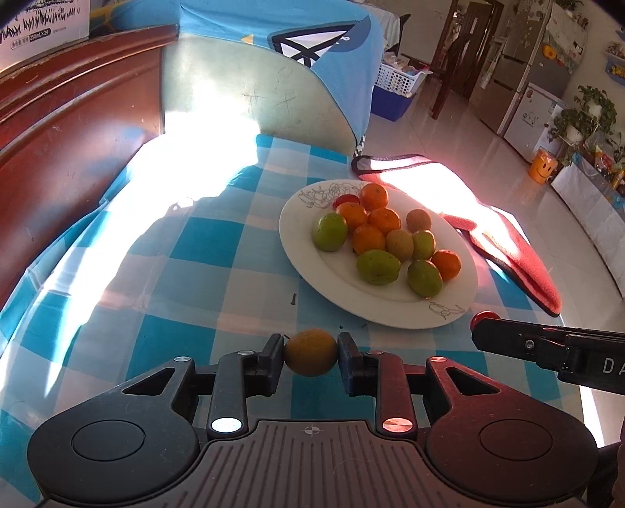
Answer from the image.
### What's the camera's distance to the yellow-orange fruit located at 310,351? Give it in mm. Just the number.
131

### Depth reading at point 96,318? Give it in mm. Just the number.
175

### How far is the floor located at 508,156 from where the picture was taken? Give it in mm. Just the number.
1946

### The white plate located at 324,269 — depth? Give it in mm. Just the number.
237

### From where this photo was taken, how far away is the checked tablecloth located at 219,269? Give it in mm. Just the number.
229

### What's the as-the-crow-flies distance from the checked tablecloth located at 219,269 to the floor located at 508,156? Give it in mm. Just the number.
2633

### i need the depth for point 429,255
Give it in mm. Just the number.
261

